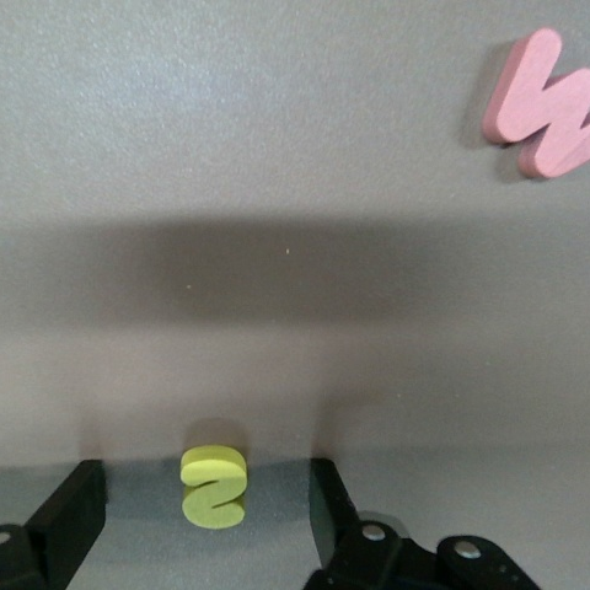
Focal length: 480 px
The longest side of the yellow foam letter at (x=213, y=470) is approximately 2.6 cm.
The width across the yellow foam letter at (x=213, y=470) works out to 1.8 cm.
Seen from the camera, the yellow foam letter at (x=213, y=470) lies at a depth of 13.9 cm.
